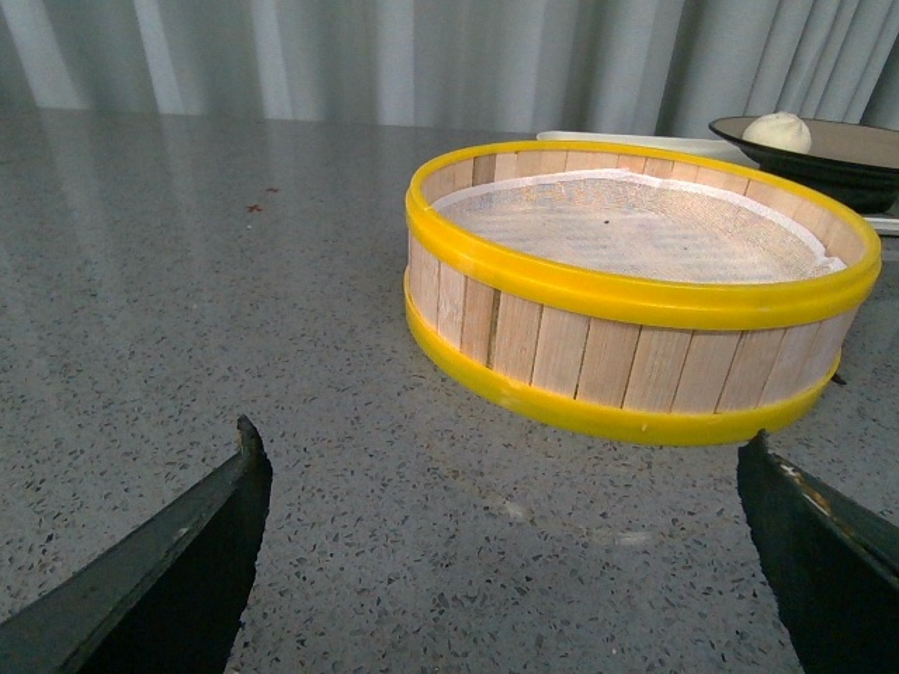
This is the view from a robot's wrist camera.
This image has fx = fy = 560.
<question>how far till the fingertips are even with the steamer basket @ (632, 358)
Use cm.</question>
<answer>9.3 centimeters.</answer>
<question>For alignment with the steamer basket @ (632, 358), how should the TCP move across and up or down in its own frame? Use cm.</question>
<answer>Right: 5.7 centimeters, then down: 3.4 centimeters.</answer>
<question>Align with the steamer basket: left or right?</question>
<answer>Right.</answer>
